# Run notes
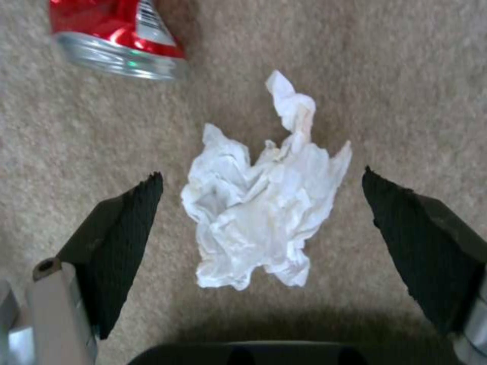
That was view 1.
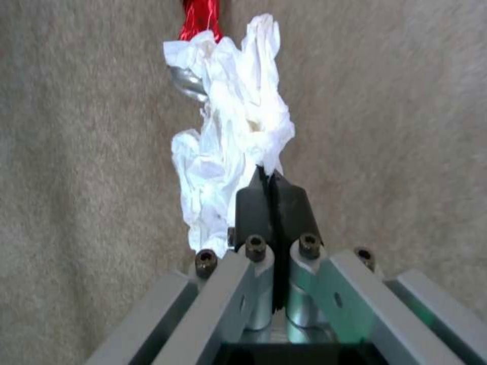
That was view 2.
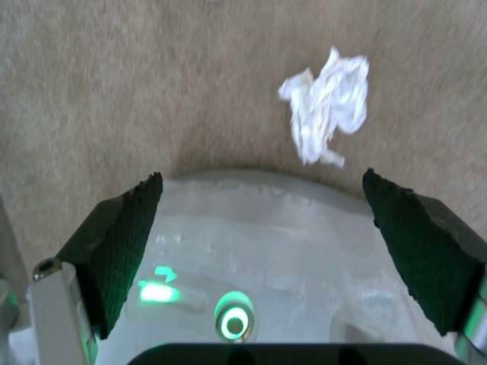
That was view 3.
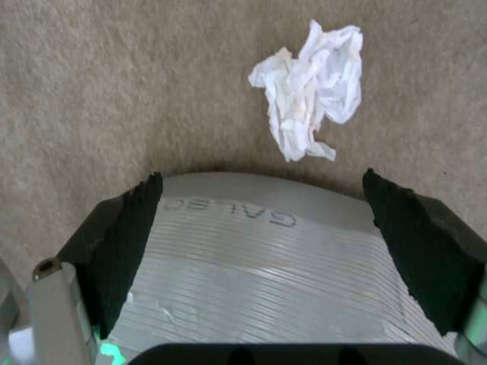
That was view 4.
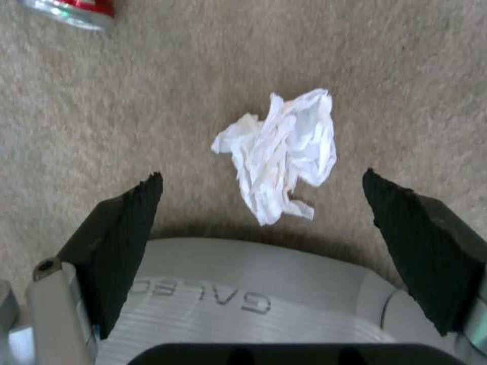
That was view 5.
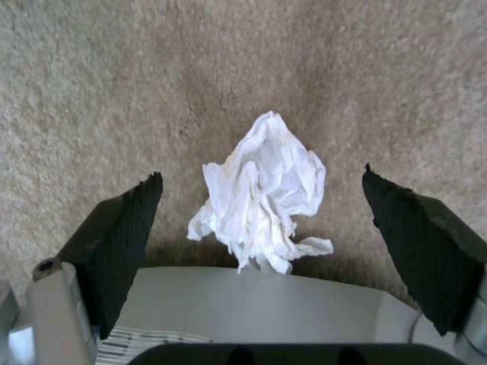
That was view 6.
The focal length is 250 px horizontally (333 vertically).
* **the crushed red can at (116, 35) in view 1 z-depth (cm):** 9
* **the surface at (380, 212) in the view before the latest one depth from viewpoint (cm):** 11
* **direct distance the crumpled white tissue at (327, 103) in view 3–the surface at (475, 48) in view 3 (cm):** 13
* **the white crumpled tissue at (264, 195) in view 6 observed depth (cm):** 16
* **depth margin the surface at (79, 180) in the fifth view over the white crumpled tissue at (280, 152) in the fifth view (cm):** 9
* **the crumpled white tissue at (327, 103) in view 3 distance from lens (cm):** 26
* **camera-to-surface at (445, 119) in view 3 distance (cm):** 25
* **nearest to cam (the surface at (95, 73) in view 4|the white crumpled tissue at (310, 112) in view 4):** white crumpled tissue at (310, 112) in view 4
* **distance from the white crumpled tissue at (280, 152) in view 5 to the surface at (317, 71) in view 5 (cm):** 5
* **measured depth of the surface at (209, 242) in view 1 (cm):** 16
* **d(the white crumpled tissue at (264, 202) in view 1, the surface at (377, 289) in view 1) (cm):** 10
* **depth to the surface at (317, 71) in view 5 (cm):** 17
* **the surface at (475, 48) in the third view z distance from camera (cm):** 22
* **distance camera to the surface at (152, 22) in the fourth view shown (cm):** 24
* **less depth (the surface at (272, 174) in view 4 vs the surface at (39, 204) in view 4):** surface at (272, 174) in view 4
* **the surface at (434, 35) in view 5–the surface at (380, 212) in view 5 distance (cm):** 10
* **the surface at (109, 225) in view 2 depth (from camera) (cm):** 33
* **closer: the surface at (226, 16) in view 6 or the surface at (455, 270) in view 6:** surface at (455, 270) in view 6
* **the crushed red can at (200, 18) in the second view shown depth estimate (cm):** 19
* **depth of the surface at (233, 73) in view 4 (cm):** 24
